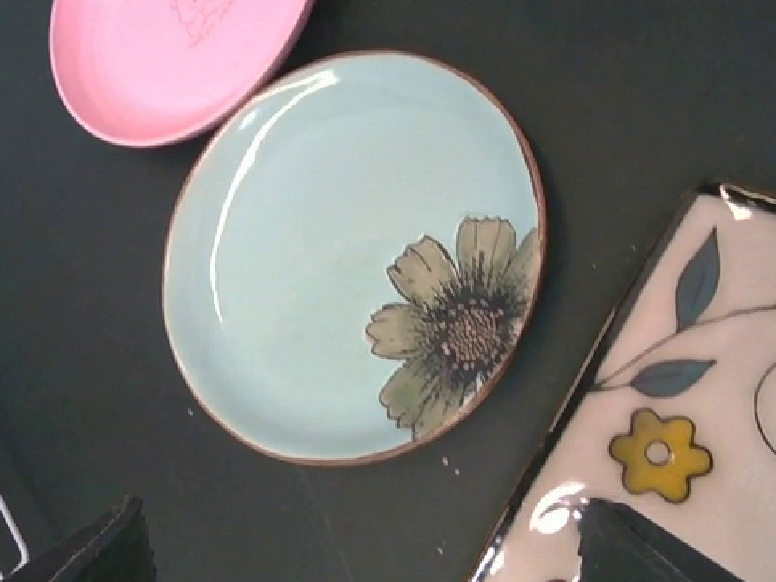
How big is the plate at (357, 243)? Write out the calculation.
Physical size ≈ 19.5 cm
Opposite edges: (313, 462), (392, 52)
Size in pixels = sqrt((392 - 313)^2 + (462 - 52)^2) = 418 px
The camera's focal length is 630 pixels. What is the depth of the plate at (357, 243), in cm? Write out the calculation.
Distance from the camera = focal length * physical size / size in pixels = 630 * 19.5 / 418 = 29.4 cm
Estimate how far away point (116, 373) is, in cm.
37.5
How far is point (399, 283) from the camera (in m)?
0.295
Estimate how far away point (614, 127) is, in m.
0.269
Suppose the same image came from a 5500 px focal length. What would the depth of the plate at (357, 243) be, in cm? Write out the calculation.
Distance from the camera = focal length * physical size / size in pixels = 5500 * 19.5 / 418 = 256.6 cm
